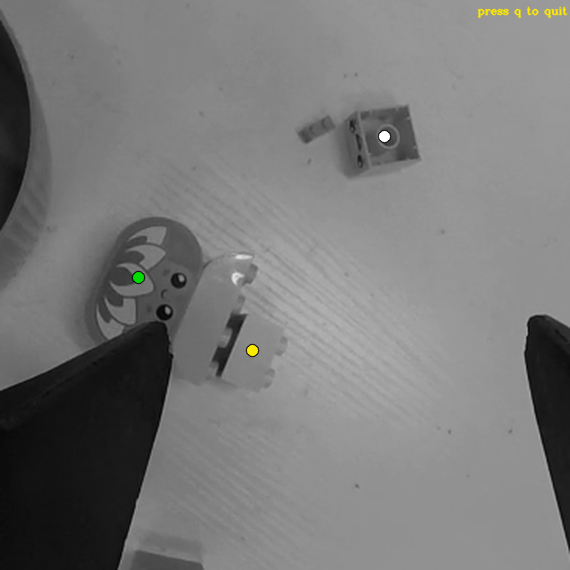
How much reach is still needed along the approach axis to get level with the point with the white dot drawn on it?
Only counting the approach direction, the point with the white dot drawn on it is forward of the fingertip plane by 18.2 cm.
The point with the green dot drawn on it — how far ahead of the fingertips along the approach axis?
The axial distance from the jaws to the point with the green dot drawn on it is 8.0 cm.
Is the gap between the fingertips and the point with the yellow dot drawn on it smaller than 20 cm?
Yes.
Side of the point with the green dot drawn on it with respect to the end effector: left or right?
For alignment with the point with the green dot drawn on it, the direction of travel is left.
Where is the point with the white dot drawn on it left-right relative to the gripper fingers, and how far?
With respect to the gripper tips, the lateral displacement of the point with the white dot drawn on it is 1.5 cm right.
